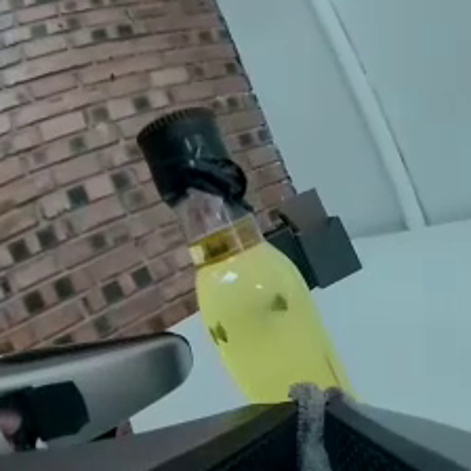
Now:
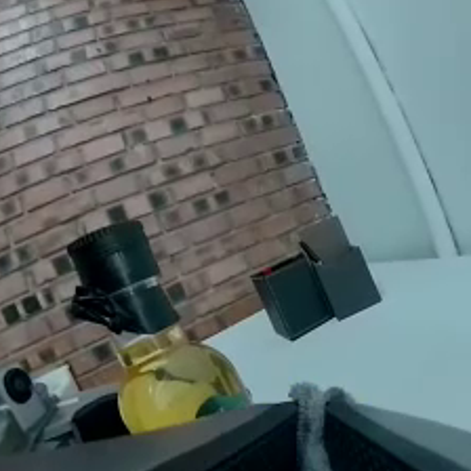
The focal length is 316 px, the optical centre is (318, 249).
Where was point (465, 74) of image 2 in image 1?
[435, 55]
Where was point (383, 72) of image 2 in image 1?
[355, 53]
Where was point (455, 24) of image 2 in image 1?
[427, 8]
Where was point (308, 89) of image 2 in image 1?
[275, 71]
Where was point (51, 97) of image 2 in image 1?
[8, 73]
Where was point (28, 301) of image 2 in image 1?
out of view
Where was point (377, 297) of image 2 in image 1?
[358, 265]
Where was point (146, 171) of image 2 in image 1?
[108, 150]
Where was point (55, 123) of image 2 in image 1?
[12, 99]
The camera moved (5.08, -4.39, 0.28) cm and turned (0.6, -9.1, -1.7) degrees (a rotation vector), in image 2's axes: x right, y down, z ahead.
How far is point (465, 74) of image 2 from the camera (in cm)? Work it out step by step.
Match in image 1: (435, 55)
Lens distortion: too large to triangulate
Depth ~ 43.5 cm
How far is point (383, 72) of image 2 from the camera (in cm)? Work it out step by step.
Match in image 1: (355, 53)
Lens distortion: too large to triangulate
Depth ~ 56.1 cm
